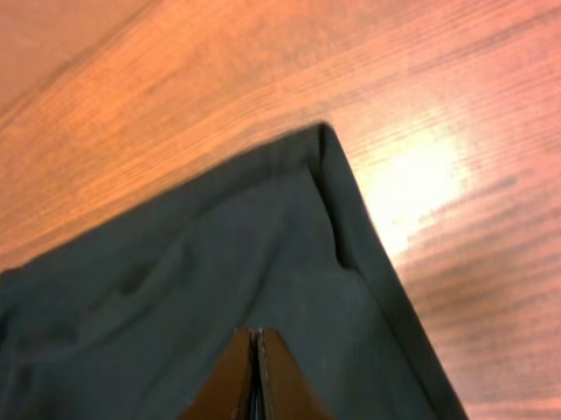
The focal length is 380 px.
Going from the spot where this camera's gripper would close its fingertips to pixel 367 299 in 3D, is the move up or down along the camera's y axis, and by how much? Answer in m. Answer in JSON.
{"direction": "down", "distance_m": 0.025}

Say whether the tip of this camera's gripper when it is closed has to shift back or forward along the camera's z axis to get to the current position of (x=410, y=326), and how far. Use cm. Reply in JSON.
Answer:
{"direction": "forward", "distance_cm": 15.2}

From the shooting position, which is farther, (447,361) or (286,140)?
(286,140)

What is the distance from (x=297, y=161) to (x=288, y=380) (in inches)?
8.63

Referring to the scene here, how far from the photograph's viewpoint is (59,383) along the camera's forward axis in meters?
0.355

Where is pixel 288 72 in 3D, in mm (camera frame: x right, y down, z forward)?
(5, -104, 288)

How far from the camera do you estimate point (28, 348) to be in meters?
0.369

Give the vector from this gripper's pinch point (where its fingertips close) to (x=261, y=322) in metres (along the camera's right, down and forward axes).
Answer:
(-0.008, 0.050, 0.190)

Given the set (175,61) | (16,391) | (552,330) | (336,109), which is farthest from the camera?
(16,391)

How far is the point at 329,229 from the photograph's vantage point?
265 millimetres

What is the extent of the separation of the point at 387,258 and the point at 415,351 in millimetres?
61

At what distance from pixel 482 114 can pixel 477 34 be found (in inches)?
2.03

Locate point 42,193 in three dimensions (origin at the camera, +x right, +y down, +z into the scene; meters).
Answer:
(-0.251, -0.018, 0.382)

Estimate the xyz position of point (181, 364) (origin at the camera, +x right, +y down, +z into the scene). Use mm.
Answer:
(-82, 128, 308)

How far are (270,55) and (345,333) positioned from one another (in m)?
0.213

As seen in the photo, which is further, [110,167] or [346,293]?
[110,167]

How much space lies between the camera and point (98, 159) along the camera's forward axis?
35.5 centimetres

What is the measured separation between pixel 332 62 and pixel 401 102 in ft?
0.191

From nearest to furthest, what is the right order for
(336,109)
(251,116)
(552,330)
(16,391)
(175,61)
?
(552,330) → (336,109) → (251,116) → (175,61) → (16,391)

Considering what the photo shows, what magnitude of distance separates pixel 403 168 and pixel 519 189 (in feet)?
0.215

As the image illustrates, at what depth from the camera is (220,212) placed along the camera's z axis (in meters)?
0.288

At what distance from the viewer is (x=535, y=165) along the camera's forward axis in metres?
0.228

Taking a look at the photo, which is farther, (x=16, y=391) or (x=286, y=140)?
(x=16, y=391)

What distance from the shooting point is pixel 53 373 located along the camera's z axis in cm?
35.9

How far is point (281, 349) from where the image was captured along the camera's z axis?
0.253 feet

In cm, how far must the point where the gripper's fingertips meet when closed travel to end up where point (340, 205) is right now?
18.1

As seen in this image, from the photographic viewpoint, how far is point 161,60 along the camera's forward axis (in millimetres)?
333
